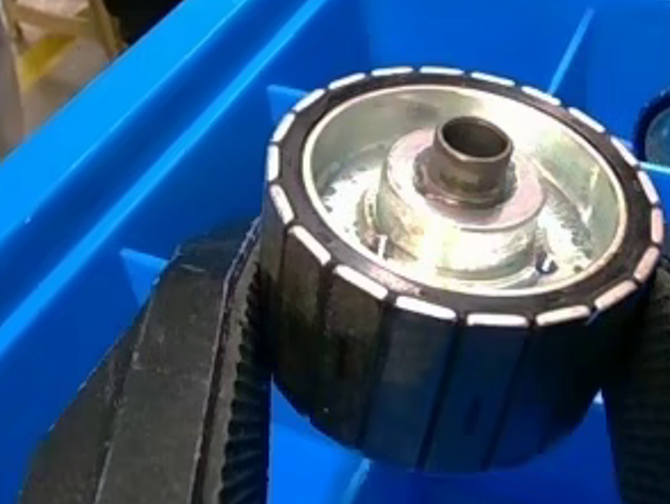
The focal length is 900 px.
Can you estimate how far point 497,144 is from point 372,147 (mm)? Estimated: 15mm.
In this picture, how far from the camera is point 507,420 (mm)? Depth: 82mm.
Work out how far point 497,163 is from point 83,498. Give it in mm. About 43mm.
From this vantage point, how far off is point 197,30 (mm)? Somewhere near 161mm.
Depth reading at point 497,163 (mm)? Looks like 79mm.
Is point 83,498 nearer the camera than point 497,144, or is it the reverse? Point 83,498, it seems.
